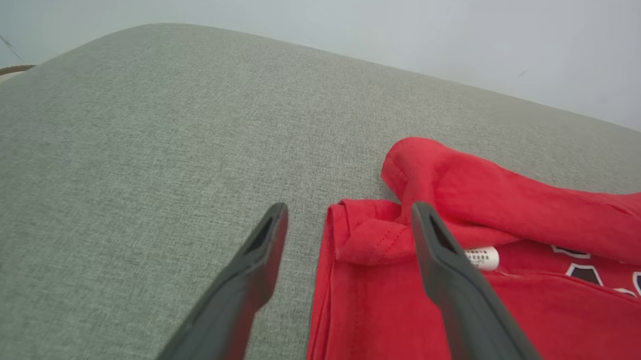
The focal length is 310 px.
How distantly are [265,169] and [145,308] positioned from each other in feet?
0.311

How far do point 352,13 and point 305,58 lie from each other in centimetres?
22.9

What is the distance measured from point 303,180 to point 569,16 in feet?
1.879

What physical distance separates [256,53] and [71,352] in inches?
11.74

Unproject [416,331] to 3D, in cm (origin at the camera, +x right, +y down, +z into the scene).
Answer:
(4.1, 6.6, 13.1)

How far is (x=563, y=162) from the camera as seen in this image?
0.820 feet

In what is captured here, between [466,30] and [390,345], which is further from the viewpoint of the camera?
[466,30]

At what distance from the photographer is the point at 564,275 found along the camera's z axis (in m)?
0.150

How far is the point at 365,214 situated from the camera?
0.161m

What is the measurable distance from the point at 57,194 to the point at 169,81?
130 millimetres

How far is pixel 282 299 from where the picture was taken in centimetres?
14.3

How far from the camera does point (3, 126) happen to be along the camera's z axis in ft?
0.666

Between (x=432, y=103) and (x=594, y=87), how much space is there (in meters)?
0.475

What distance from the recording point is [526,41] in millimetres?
503

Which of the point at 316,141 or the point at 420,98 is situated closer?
the point at 316,141

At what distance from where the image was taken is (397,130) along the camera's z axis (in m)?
0.245

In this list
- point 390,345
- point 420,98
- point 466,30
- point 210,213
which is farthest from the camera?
point 466,30

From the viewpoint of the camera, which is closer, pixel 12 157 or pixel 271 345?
pixel 271 345

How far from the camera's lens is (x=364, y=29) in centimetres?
52.9

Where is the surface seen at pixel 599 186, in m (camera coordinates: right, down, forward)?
(0.227, 0.005, 0.232)

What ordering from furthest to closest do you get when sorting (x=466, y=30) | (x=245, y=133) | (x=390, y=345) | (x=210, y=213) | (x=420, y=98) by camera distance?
(x=466, y=30)
(x=420, y=98)
(x=245, y=133)
(x=210, y=213)
(x=390, y=345)

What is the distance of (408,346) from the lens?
12.7 centimetres

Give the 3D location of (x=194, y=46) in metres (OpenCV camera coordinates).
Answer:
(-0.133, -0.140, 0.334)
